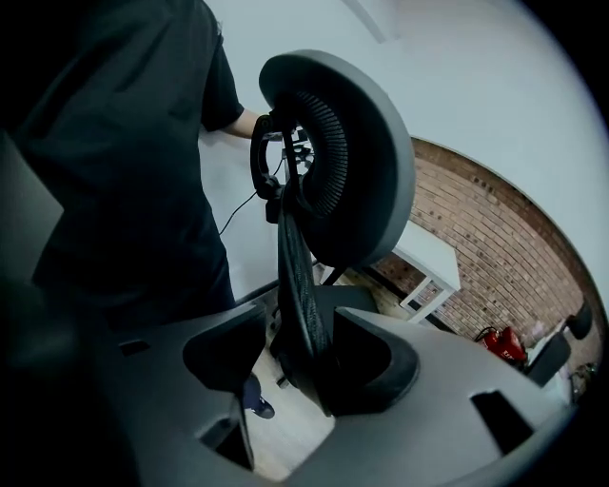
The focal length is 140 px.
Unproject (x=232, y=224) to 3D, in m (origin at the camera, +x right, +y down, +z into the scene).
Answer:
(-0.328, -0.072, 0.645)

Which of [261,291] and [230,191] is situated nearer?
[230,191]

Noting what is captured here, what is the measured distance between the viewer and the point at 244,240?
0.74 meters

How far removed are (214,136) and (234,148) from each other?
0.09m

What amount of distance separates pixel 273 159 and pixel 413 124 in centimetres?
110.2

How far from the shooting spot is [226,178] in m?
0.52

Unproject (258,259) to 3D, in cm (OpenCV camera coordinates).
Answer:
(-27.5, 12.3, 89.0)

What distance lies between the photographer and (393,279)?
1.38 metres

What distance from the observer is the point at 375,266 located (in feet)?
4.93

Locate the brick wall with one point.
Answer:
(504, 247)

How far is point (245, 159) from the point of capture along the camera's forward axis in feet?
1.73

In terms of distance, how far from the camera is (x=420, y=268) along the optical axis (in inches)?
24.24

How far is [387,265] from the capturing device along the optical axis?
4.594ft

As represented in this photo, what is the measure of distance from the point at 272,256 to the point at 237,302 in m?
0.45

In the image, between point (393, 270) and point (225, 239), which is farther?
point (393, 270)

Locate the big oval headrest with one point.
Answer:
[357, 143]

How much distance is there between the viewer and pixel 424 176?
0.92m

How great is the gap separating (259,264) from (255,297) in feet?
1.15

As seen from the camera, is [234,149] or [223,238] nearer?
[234,149]
